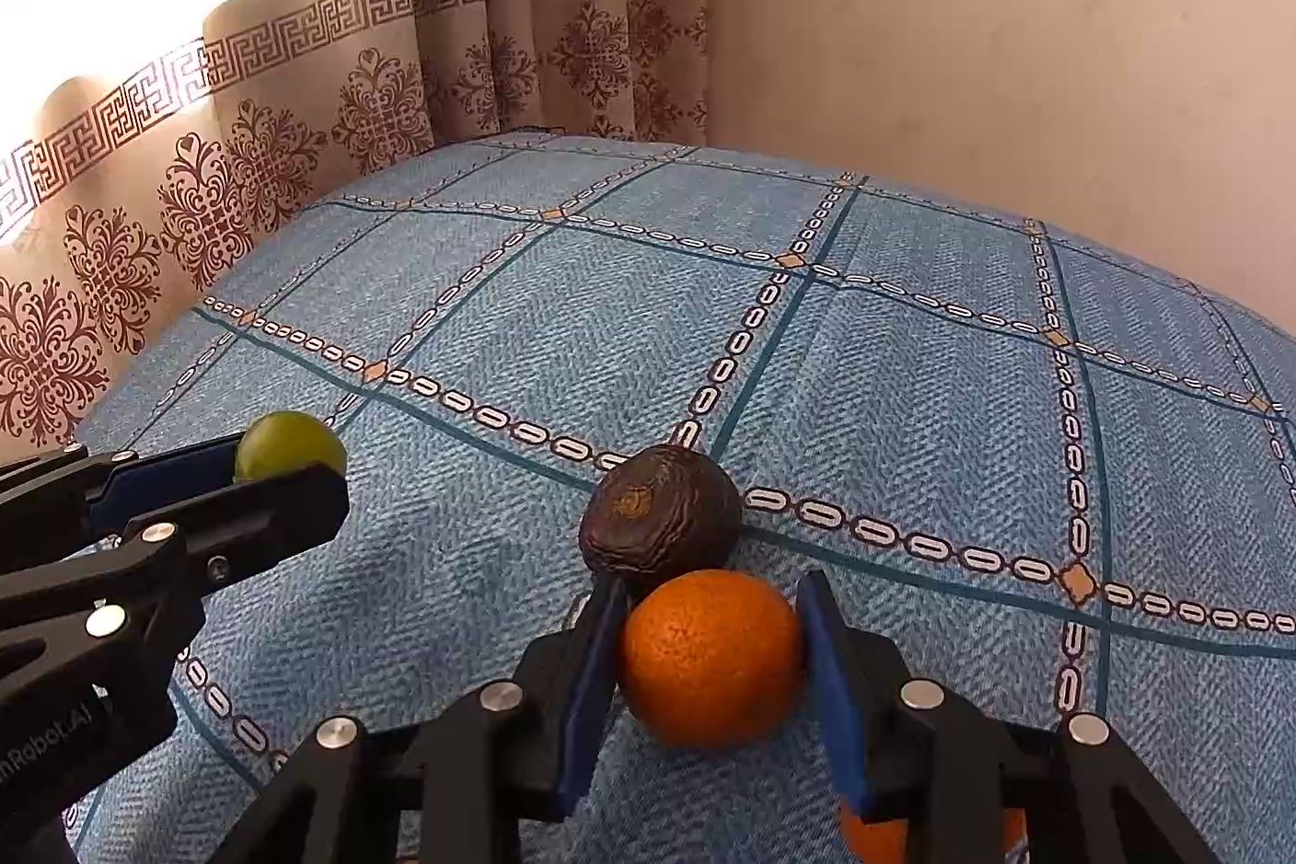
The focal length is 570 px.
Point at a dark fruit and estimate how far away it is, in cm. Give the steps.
Pixel: (663, 515)
Edge pixels: (579, 544), (735, 488)
Apparent span = √((735 - 579)² + (544 - 488)²) = 166 px
True span ≈ 4.1 cm
Depth = focal length · true span / apparent span = 570 · 4.1 / 166 = 14.1 cm
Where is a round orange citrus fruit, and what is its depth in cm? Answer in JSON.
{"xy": [714, 643], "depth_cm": 9.7}
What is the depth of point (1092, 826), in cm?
4.6
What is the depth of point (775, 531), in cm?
15.1
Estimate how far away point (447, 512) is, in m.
0.15
